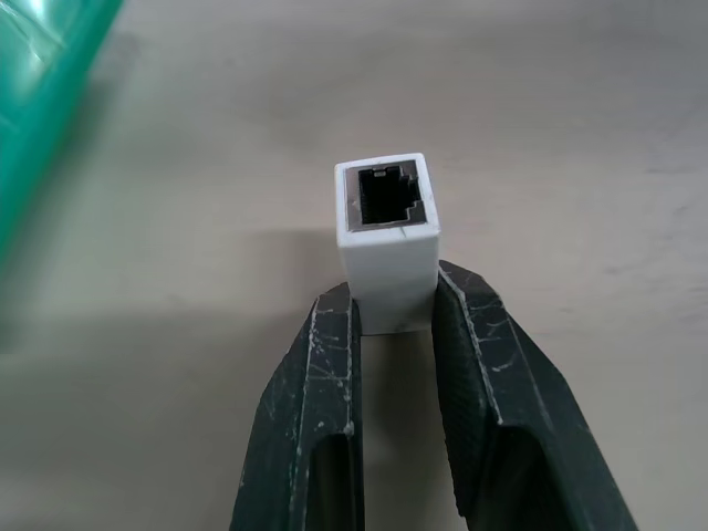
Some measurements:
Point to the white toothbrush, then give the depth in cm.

I don't see a white toothbrush.

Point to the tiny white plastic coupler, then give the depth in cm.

(386, 233), 7.7 cm

